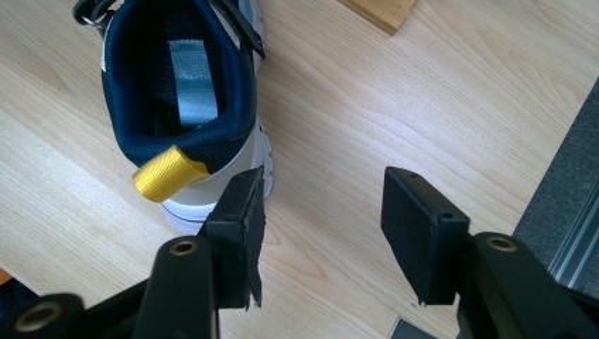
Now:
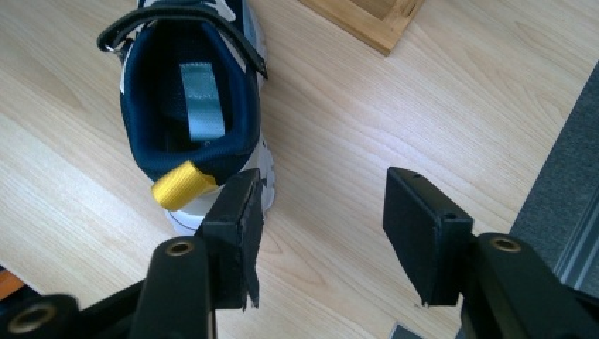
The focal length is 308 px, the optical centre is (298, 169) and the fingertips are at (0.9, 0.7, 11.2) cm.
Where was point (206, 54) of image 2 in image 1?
[198, 30]
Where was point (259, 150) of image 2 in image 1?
[255, 136]
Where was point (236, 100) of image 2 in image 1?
[230, 80]
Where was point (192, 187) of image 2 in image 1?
[180, 174]
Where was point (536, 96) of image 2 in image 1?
[551, 80]
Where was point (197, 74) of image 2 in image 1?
[187, 51]
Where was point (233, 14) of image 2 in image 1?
out of view
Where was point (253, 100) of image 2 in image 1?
[248, 80]
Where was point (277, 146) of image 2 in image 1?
[275, 131]
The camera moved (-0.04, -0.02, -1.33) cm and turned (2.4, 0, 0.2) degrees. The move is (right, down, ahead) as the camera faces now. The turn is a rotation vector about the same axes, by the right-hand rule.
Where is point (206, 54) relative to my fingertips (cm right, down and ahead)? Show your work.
Same point in image 1: (198, 30)
Lens distortion: small
Without the rotation = (198, 30) rotated by (-2.4, 0, -0.2) degrees = (199, 46)
Parallax in y = 46 − 54 = -8 px, too small to triangulate
Estimated depth ≈ 20.1 cm
Right of the camera = (x − centre x) × depth / focal length = (206 − 298) × 20.1 / 308 = -6.0 cm
Down from the camera = (y − centre y) × depth / focal length = (54 − 169) × 20.1 / 308 = -7.5 cm
From the fingertips = (right, down, depth) − fingertips = (-6.0, -7.5, 20.1) − (0.9, 0.7, 11.2) = (-6.9, -8.2, 8.9) cm
Would closing now pinch that exact spot? no
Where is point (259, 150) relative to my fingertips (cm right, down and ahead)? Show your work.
Same point in image 1: (255, 136)
Lens distortion: small
Without the rotation = (255, 136) rotated by (-2.4, 0, -0.2) degrees = (255, 149)
Parallax in x = 255 − 259 = -4 px, too small to triangulate
Estimated depth ≈ 20.2 cm
Right of the camera = (x − centre x) × depth / focal length = (259 − 298) × 20.2 / 308 = -2.6 cm
Down from the camera = (y − centre y) × depth / focal length = (150 − 169) × 20.2 / 308 = -1.2 cm
From the fingertips = (right, down, depth) − fingertips = (-2.6, -1.2, 20.2) − (0.9, 0.7, 11.2) = (-3.5, -1.9, 9.0) cm
Would closing now pinch that exact spot? no
